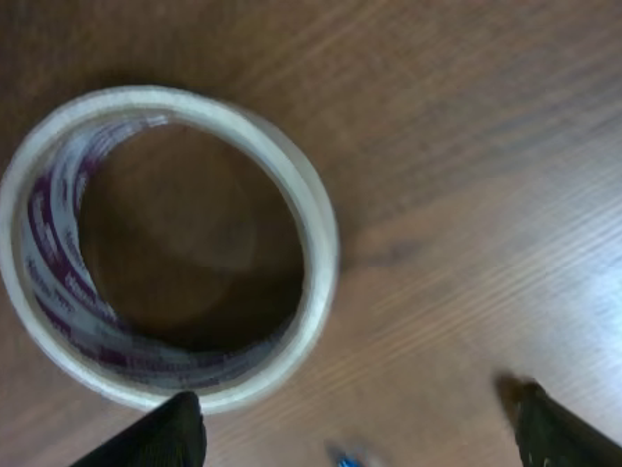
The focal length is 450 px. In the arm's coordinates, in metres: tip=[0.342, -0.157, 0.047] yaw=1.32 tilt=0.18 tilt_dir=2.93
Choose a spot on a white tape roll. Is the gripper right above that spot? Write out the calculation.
White tape roll: pixel (125, 366)
Going straight down, the gripper lands at: (365, 312)
Error right in the picture ≈ -0.074 m
Error up in the picture ≈ -0.013 m
Picture right, in the arm's axes = (cos(yaw), sin(yaw)) = (cos(1.32), sin(1.32)) = (0.248, 0.969)
Picture up, in the arm's axes = (-sin(yaw), cos(yaw)) = (-0.969, 0.248)
Move = error right × picture right + error up × picture up = -0.074 × (0.248, 0.969) + (-0.013) × (-0.969, 0.248) = (-0.006, -0.075) m
Goal = tip + move = (0.342, -0.157) + (-0.006, -0.075) = (0.336, -0.232) m
Length of the move = √((-0.006)² + (-0.075)²) = 0.075 m
Lined up (within 0.02 m)? 0.075 ≥ 0.02, so no
